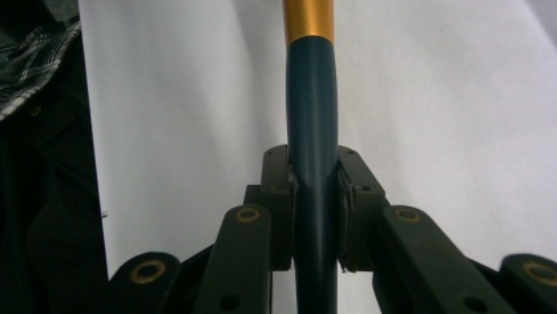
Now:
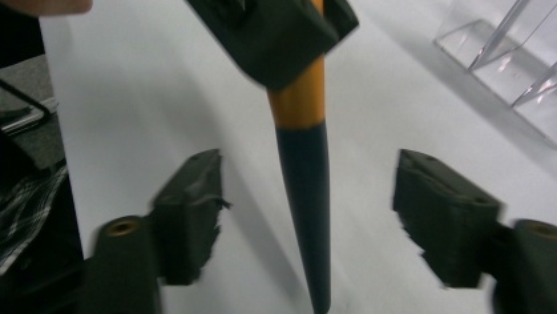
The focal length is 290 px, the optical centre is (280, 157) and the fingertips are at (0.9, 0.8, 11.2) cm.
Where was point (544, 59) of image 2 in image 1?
out of view
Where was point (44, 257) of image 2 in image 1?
[52, 108]
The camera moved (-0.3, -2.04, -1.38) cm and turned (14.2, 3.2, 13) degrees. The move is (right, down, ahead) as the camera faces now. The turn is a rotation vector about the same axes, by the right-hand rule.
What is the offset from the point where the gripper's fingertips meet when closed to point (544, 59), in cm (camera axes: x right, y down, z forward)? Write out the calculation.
Same point in image 1: out of view, so can't triangulate
Depth by eye ≈ 21.8 cm
Right of the camera ≈ 20.0 cm
Down from the camera ≈ -7.5 cm
From the fingertips = (right, down, depth) - fingertips = (20.0, -7.5, 21.8) - (0.9, 0.8, 11.2) = (19.1, -8.3, 10.6) cm
Between the fingers? no
